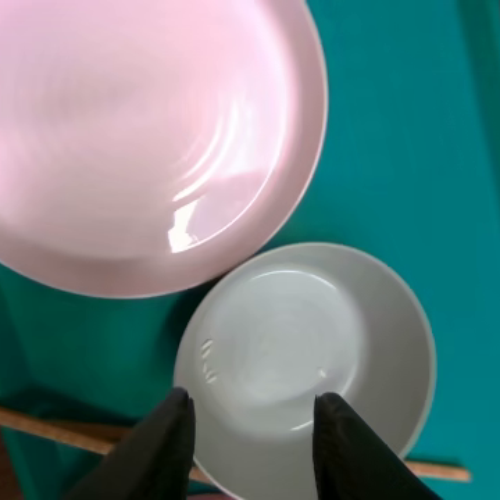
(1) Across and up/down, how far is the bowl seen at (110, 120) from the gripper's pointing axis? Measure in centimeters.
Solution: left by 6.9 centimeters, then up by 3.4 centimeters
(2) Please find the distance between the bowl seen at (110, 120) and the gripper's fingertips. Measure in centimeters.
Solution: 16.8 centimeters
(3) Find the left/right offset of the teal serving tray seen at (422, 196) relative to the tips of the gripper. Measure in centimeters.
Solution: right by 9.6 centimeters
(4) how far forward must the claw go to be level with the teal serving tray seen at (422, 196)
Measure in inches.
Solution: 6.9 inches
